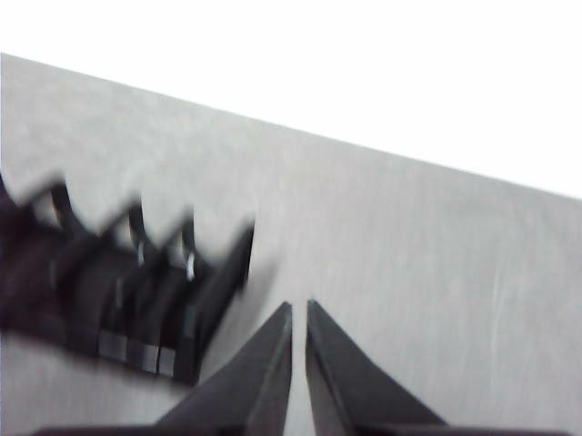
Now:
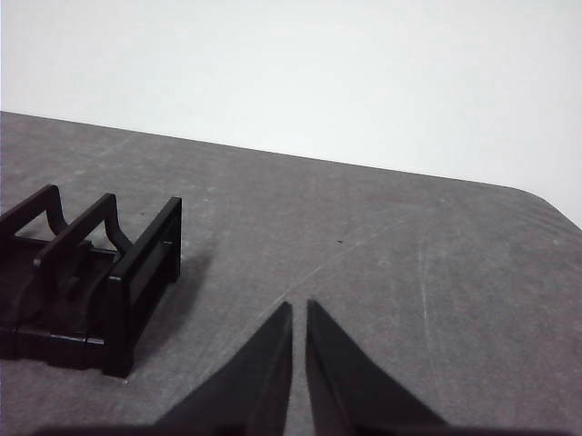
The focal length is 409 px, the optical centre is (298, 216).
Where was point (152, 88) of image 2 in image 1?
[234, 68]
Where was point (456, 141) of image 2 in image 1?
[553, 150]
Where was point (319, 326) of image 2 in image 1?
on the gripper
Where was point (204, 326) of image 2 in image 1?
hidden
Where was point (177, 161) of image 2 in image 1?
[252, 147]
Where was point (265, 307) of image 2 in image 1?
hidden
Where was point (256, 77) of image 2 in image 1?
[341, 64]
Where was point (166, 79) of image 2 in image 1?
[249, 60]
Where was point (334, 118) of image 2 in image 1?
[418, 113]
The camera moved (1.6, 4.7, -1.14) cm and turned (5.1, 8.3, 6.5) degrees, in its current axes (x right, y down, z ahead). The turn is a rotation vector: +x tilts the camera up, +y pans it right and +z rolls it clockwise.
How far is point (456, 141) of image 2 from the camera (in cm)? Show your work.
Same point in image 1: (553, 150)
Lens distortion: small
Without the rotation = (553, 150) rotated by (-5.1, -8.3, -6.5) degrees = (468, 168)
Disparity in y = 168 - 141 = 27 px
Pixels from centre = 168 - 216 = -48 px
Depth = (focal length * move down - pixels from centre * move ahead) / disparity = (409 * 4.7 - (-48) * (-1.14)) / 27 = (1922.3 - 54.72) / 27 = 1867.58 / 27 = 69.2 cm
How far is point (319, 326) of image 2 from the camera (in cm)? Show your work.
Same point in image 1: it moves with the camera, so can't triangulate
Depth ~ 10.2 cm
